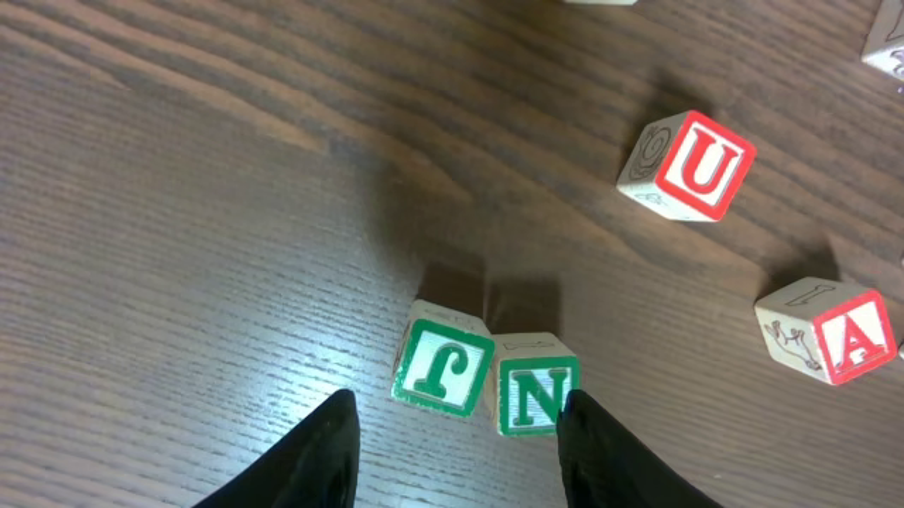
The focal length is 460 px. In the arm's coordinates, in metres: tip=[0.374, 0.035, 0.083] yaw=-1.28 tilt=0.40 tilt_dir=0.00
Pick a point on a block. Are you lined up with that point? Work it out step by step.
Block: at (685, 170)
Going straight down, the gripper lands at: (429, 340)
Error right in the picture: about 0.090 m
Error up in the picture: about 0.060 m
Picture right, in the arm's axes = (cos(yaw), sin(yaw)) = (cos(-1.28), sin(-1.28)) = (0.287, -0.958)
Picture up, in the arm's axes = (-sin(yaw), cos(yaw)) = (0.958, 0.287)
Move = error right * picture right + error up * picture up = 0.090 * (0.287, -0.958) + 0.060 * (0.958, 0.287) = (0.083, -0.069) m
Target = tip + move = (0.374, 0.035) + (0.083, -0.069) = (0.457, -0.034) m
Length of the move = sqrt(0.083^2 + (-0.069)^2) = 0.108 m
Lined up (within 0.02 m)? 0.108 >= 0.02, so no
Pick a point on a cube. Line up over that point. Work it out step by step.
Cube: at (444, 357)
Going straight down, the gripper lands at: (429, 340)
Error right in the picture: about 0.005 m
Error up in the picture: about -0.006 m
Picture right, in the arm's axes = (cos(yaw), sin(yaw)) = (cos(-1.28), sin(-1.28)) = (0.287, -0.958)
Picture up, in the arm's axes = (-sin(yaw), cos(yaw)) = (0.958, 0.287)
Move = error right * picture right + error up * picture up = 0.005 * (0.287, -0.958) + (-0.006) * (0.958, 0.287) = (-0.004, -0.007) m
Target = tip + move = (0.374, 0.035) + (-0.004, -0.007) = (0.370, 0.028) m
Length of the move = sqrt((-0.004)^2 + (-0.007)^2) = 0.008 m
Lined up before moving (within 0.02 m)? 0.008 < 0.02, so yes
